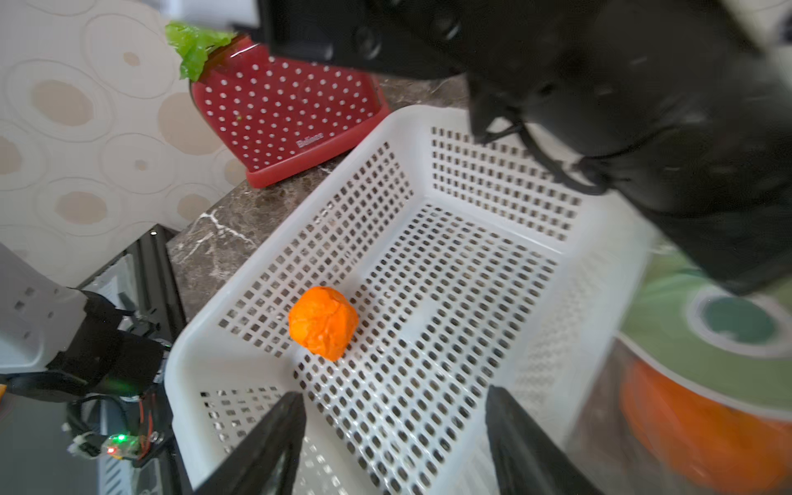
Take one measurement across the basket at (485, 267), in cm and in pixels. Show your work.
True size ≈ 28.6 cm
Edges: (250, 257), (573, 424)
Size in pixels = √((573 - 250)² + (424 - 257)²) = 364 px
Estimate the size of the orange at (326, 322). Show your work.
True size ≈ 6.3 cm
Edges: (294, 305), (352, 336)
Size in pixels = √((352 - 294)² + (336 - 305)²) = 66 px
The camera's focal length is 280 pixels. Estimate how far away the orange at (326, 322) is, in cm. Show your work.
Distance from the camera = focal length · true size / size in pixels = 280 · 6.3 / 66 = 26.7 cm
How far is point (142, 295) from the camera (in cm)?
44.7
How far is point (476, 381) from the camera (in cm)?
25.2
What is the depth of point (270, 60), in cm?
36.0
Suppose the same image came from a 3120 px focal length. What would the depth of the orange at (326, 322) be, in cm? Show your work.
Distance from the camera = focal length · true size / size in pixels = 3120 · 6.3 / 66 = 297.8 cm
